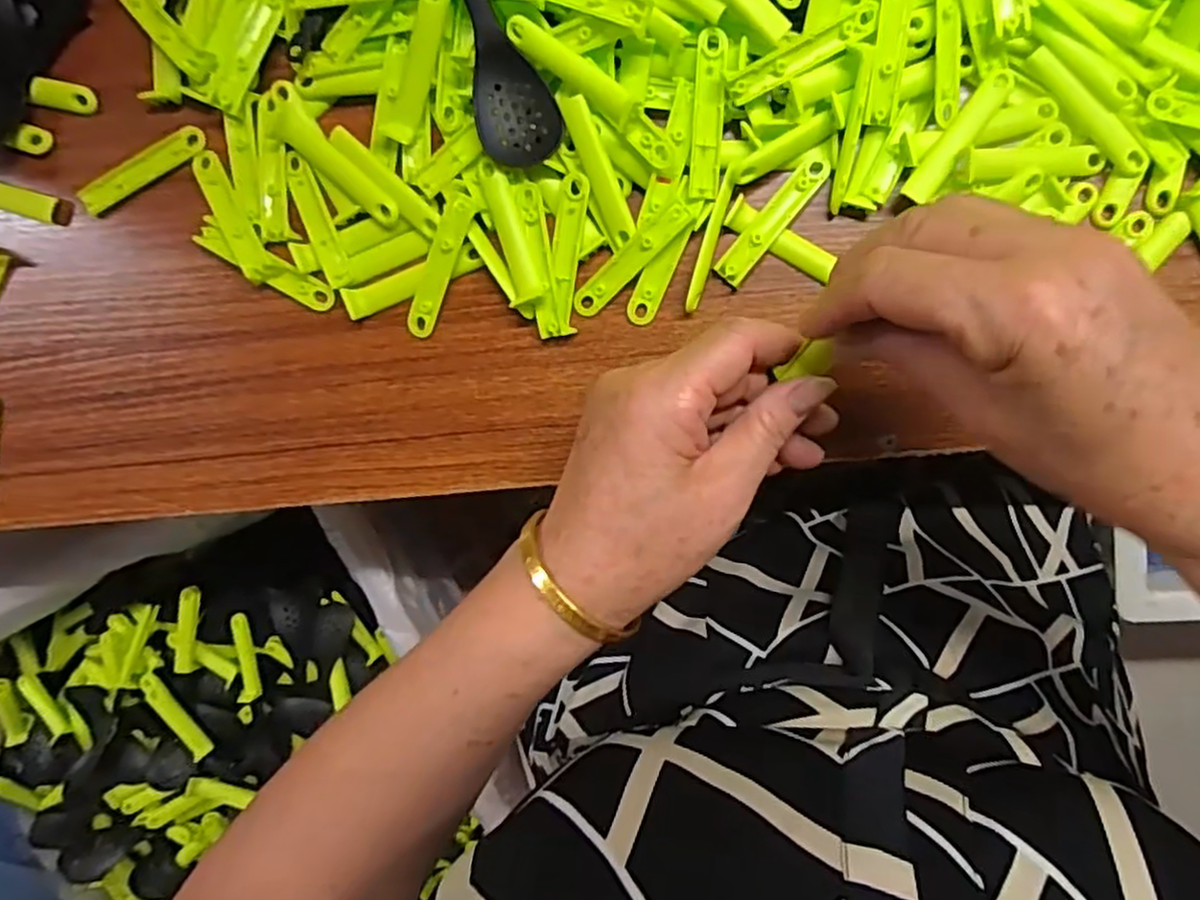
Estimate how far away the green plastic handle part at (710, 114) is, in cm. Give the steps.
Endpoints: (714, 27), (702, 199)
Actual span ≈ 8.2 cm
Span in pixels = √((714 − 702)² + (199 − 27)²) = 172 px
Focal length ≈ 700 px
Distance = focal length × actual span ÷ span in pixels = 700 × 8.2 ÷ 172 = 33.4 cm
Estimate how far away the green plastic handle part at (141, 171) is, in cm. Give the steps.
Endpoints: (81, 208), (203, 132)
Actual span ≈ 7.5 cm
Span in pixels = √((203 − 81)² + (208 − 132)²) = 144 px
Distance = focal length × actual span ÷ span in pixels = 700 × 7.5 ÷ 144 = 36.5 cm
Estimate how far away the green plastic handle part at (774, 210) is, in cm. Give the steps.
Endpoints: (827, 155), (722, 279)
Actual span ≈ 8.0 cm
Span in pixels = √((827 − 722)² + (279 − 155)²) = 162 px
Distance = focal length × actual span ÷ span in pixels = 700 × 8.0 ÷ 162 = 34.6 cm
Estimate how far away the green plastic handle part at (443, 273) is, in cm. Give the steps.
Endpoints: (465, 194), (414, 336)
Actual span ≈ 7.6 cm
Span in pixels = √((465 − 414)² + (336 − 194)²) = 151 px
Distance = focal length × actual span ÷ span in pixels = 700 × 7.6 ÷ 151 = 35.2 cm
